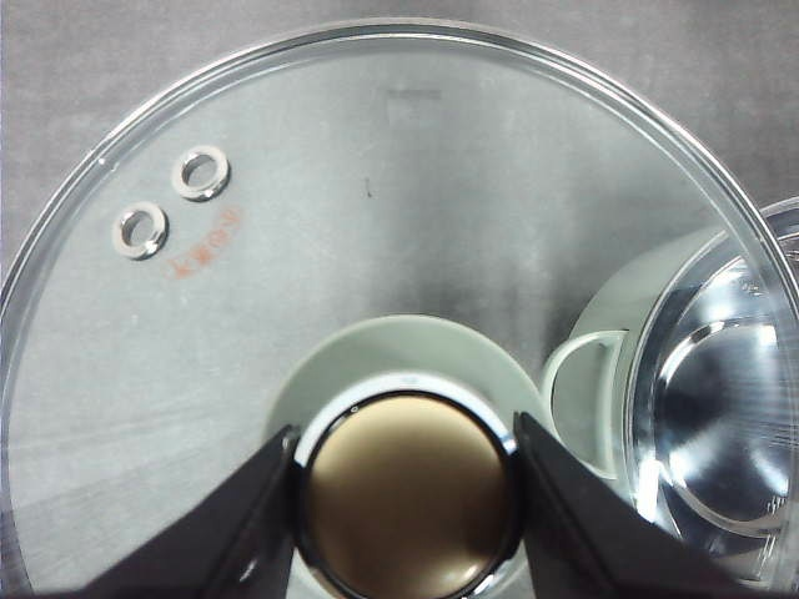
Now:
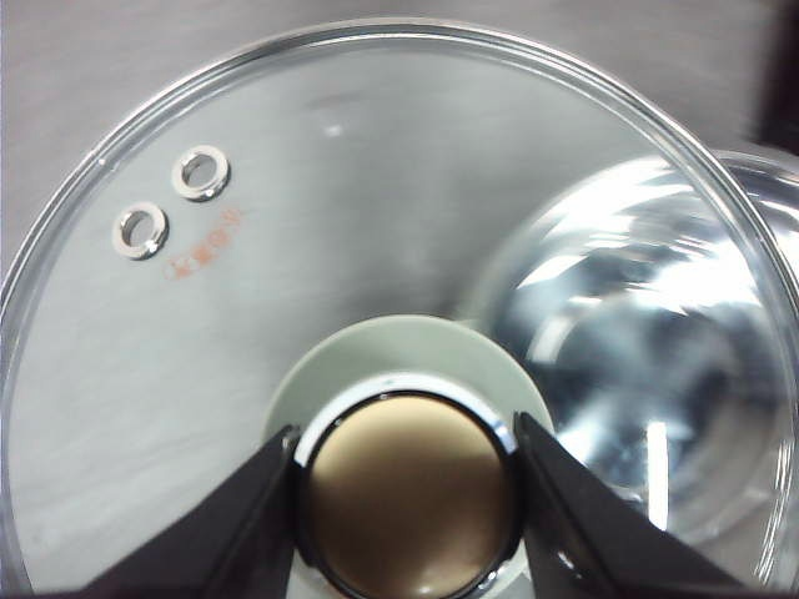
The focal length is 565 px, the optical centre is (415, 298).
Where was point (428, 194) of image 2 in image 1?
[566, 200]
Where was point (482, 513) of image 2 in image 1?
moved
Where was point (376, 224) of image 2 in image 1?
[509, 222]
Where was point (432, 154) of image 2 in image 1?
[576, 161]
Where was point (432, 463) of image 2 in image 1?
moved
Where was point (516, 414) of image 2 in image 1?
on the gripper
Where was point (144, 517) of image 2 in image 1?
hidden
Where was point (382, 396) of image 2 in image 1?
moved
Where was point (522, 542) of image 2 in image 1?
on the gripper
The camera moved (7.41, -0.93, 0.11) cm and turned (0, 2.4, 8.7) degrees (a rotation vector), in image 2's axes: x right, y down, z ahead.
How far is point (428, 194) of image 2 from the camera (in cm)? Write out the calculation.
Same point in image 1: (566, 200)
Lens distortion: small
Without the rotation = (566, 200) rotated by (0, -2.4, -8.7) degrees = (525, 181)
Disparity in x = 525 − 428 = 97 px
Pixels from centre = 525 − 415 = 110 px
Depth = (focal length × move right − pixels from centre × move ahead) / disparity = (565 × 7.41 − 110 × 0.11) / 97 = (4186.65 − 12.1) / 97 = 4174.55 / 97 = 43.0 cm
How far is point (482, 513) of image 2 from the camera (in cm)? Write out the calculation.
Same point in image 1: it moved, so can't triangulate
Depth by eye ≈ 9.3 cm
